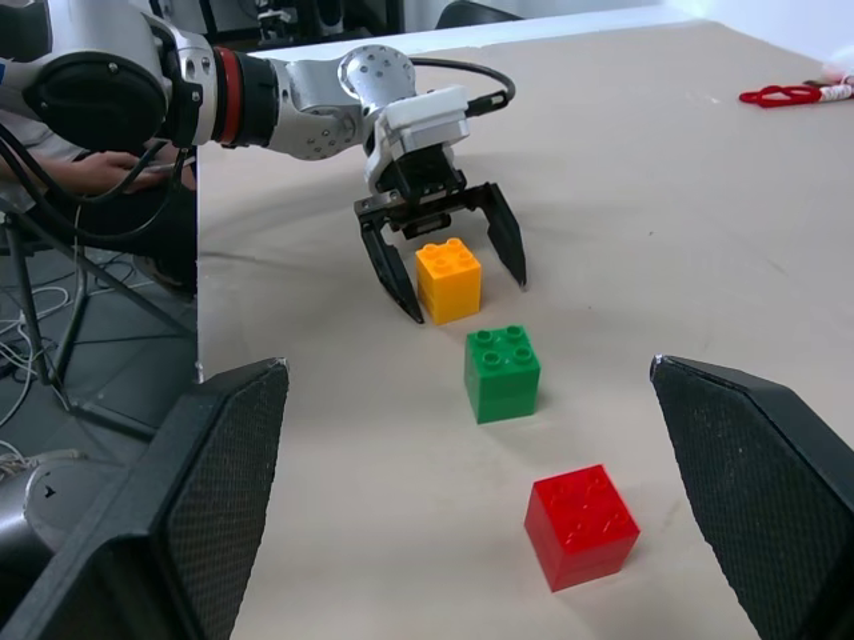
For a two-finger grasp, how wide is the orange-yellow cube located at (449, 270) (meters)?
It measures about 0.038 m.
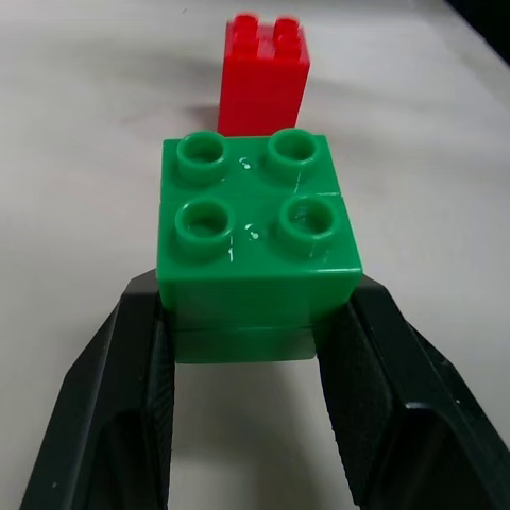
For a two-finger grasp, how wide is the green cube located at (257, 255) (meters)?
It measures about 0.033 m.
